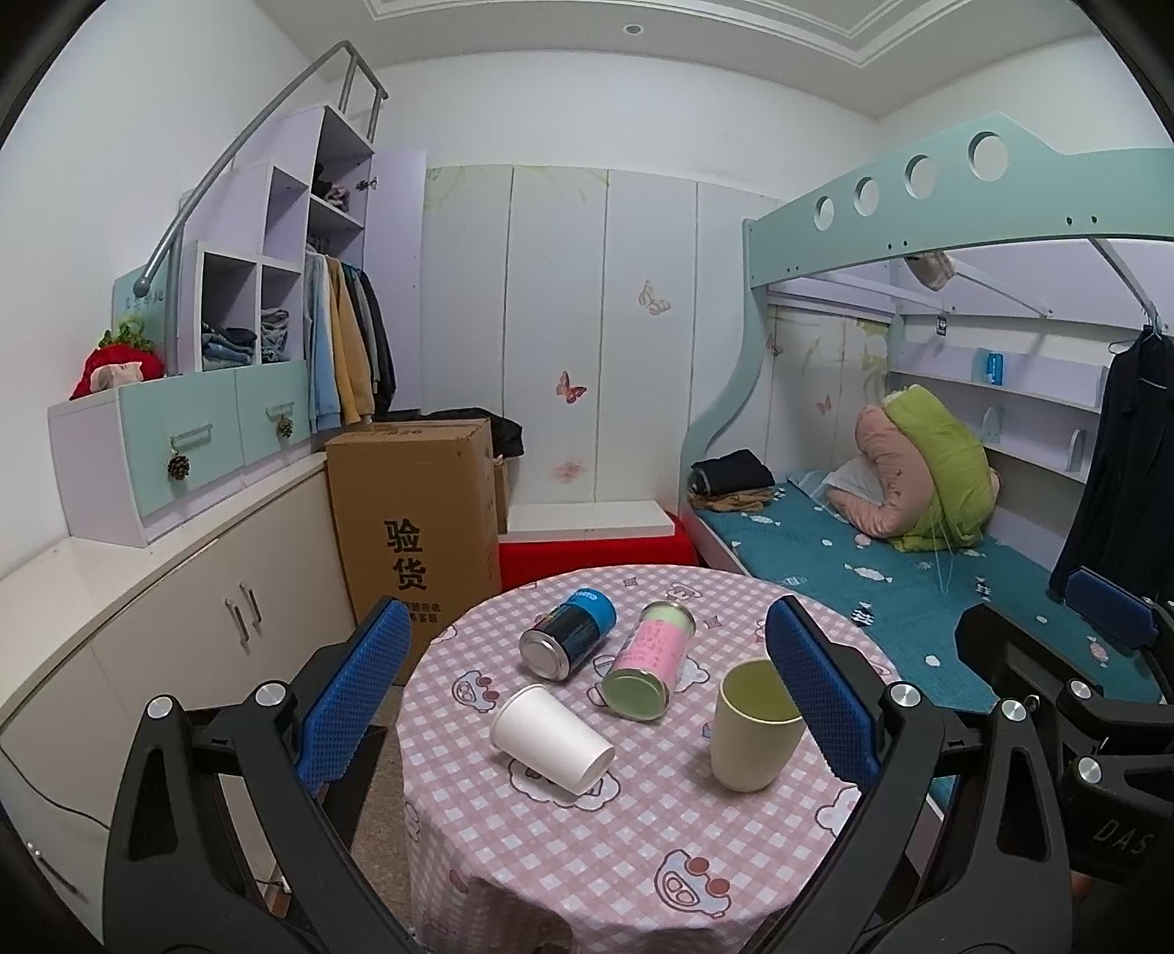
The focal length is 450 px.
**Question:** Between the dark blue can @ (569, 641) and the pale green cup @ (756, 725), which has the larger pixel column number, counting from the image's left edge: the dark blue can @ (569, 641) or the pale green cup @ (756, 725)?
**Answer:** the pale green cup

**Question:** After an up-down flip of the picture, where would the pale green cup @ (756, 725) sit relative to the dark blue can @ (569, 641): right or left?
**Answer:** right

